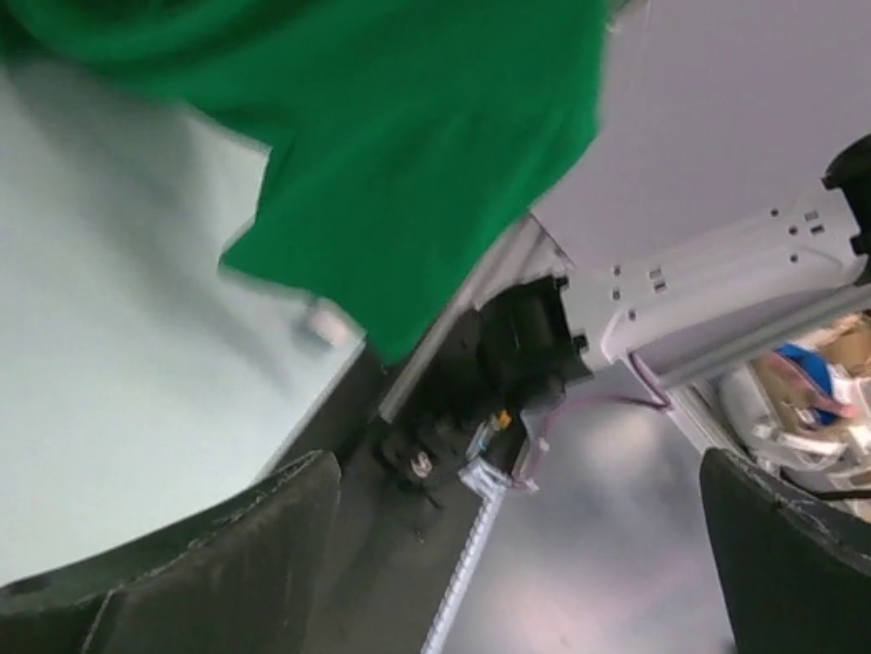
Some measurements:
Input: Tell me whether the green t-shirt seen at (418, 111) is left or right of the end effector.
Output: left
Input: How far must you still advance to be level with the green t-shirt (cm)? A rough figure will do.
Output: 20
